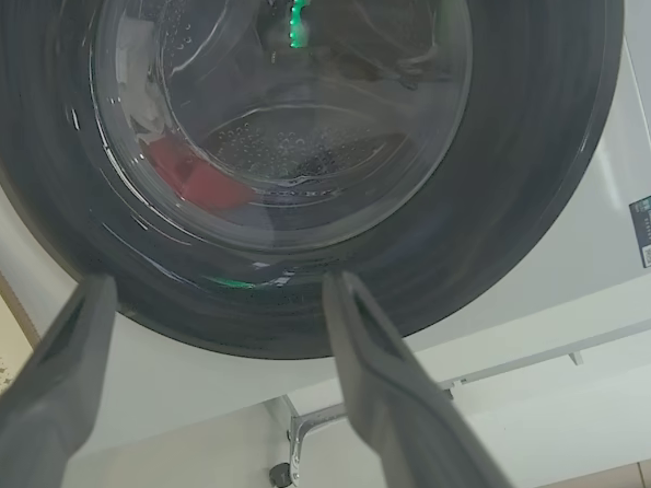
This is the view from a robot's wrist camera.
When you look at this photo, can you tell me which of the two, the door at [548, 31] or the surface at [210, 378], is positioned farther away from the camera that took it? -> The surface at [210, 378]
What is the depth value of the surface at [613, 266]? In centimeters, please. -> 53.1 centimeters
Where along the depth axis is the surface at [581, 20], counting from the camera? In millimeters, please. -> 382 millimeters
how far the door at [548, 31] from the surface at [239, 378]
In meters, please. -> 0.399 meters
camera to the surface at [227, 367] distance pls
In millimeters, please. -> 541 millimeters
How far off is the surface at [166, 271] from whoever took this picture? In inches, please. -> 18.2 inches
